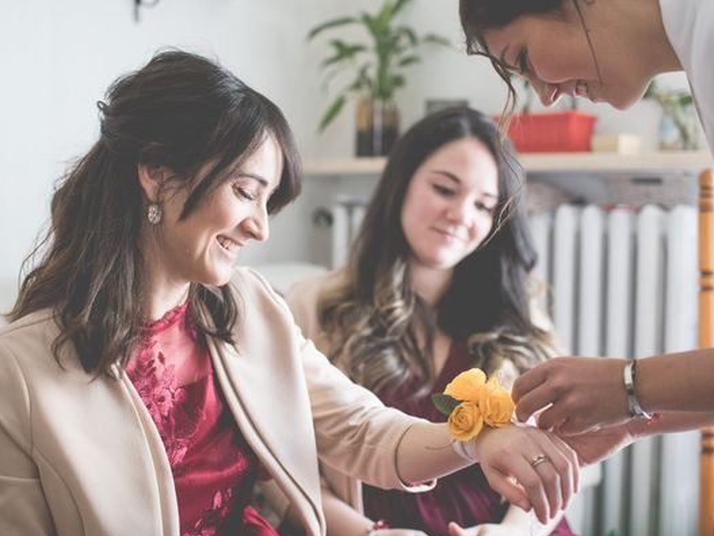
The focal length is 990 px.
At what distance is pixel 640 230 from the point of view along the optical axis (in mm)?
2691

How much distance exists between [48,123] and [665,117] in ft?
5.37

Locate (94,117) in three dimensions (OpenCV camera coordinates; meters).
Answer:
(-0.67, -0.38, 2.50)

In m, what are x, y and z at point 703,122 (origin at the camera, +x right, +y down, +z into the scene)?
(0.37, -0.16, 1.06)

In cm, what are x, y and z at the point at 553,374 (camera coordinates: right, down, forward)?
(24, 13, 120)

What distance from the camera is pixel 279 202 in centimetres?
150

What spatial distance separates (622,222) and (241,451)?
1569 mm

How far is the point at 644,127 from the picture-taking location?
289 cm

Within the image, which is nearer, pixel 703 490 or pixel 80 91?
pixel 703 490

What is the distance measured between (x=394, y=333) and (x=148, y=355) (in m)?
0.70

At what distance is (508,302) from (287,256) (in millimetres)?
1253

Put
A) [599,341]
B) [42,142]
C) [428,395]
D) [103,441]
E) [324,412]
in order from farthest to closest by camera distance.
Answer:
[599,341]
[42,142]
[428,395]
[324,412]
[103,441]

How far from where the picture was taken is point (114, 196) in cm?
138

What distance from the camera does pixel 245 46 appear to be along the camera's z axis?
2.97 metres

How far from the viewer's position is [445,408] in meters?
1.40

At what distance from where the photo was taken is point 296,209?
3.28 m

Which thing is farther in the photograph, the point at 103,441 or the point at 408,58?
the point at 408,58

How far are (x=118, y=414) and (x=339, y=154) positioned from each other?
7.05ft

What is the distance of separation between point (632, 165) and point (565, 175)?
0.38m

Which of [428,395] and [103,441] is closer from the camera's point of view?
[103,441]

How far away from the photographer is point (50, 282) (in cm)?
138

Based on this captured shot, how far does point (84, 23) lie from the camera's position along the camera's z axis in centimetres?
244

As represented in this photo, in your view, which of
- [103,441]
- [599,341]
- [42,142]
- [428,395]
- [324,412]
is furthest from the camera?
[599,341]
